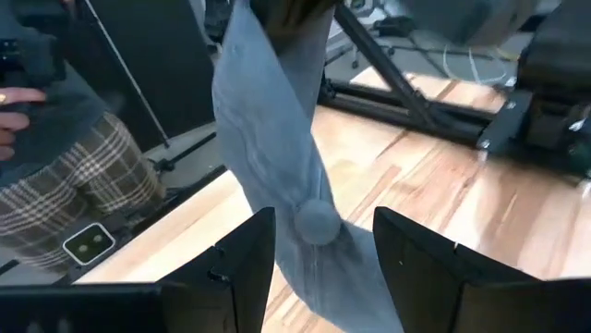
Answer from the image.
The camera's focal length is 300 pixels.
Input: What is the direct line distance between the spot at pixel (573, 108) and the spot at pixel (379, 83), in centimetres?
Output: 32.3
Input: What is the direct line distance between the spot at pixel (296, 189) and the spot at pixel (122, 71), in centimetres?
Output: 201.6
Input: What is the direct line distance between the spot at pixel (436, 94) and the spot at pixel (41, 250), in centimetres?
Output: 93.3
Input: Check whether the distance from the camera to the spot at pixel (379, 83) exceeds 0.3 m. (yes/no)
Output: yes
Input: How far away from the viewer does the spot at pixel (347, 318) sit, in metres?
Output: 0.139
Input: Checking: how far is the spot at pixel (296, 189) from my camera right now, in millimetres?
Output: 117
